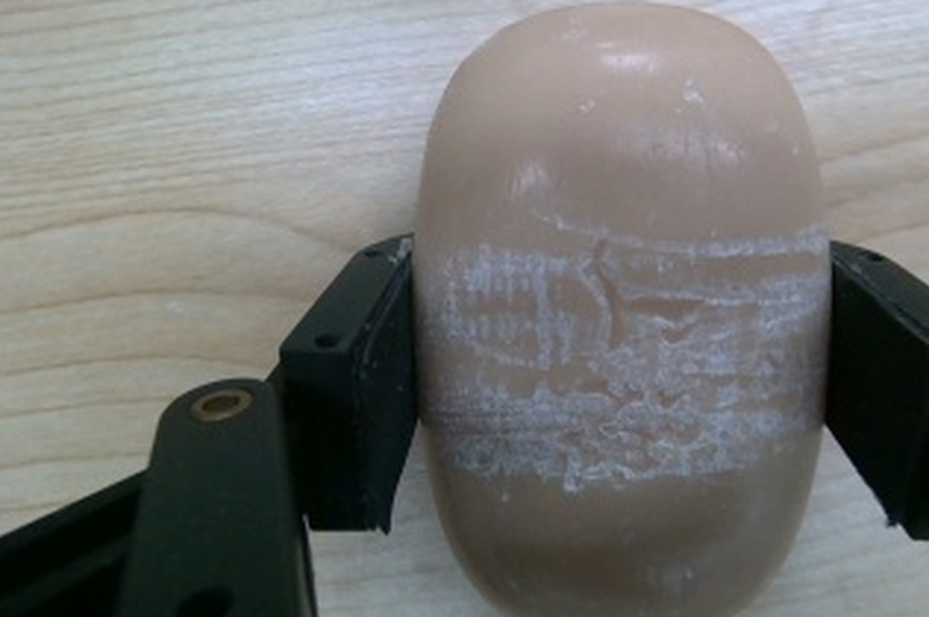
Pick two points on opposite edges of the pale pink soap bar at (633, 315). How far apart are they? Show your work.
True size ≈ 4.7 cm
Endpoints: (418, 315), (827, 315)
Size in pixels = 827 − 418 = 409 px
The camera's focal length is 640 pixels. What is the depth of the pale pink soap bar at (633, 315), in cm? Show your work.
Depth = focal length × true size ÷ size in pixels = 640 × 4.7 ÷ 409 = 7.4 cm
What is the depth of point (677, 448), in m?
0.07
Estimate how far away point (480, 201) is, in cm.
6.9
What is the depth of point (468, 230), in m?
0.07
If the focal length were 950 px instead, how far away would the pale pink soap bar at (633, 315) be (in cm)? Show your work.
Depth = focal length × true size ÷ size in pixels = 950 × 4.7 ÷ 409 = 10.9 cm
